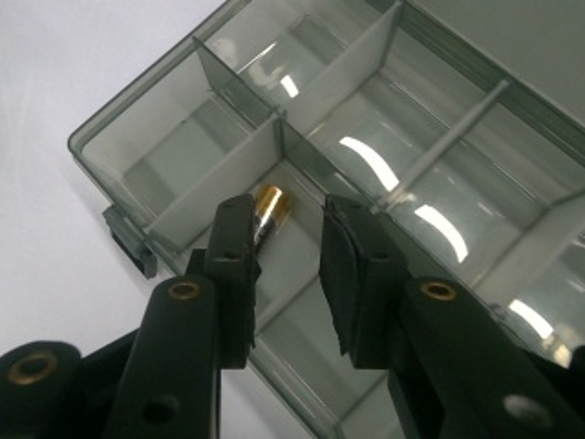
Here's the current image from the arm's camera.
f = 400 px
Question: Estimate how far from the lens the surface at [4, 189] is. Roughly is fine.
Answer: About 18 cm

Question: Estimate how far from the lens the surface at [148, 405] is. Roughly is fine.
Answer: About 5 cm

Question: Estimate how far from the lens the surface at [503, 266] is. Roughly is fine.
Answer: About 17 cm

Question: Estimate how far from the lens the surface at [551, 216] is. Roughly is fine.
Answer: About 16 cm

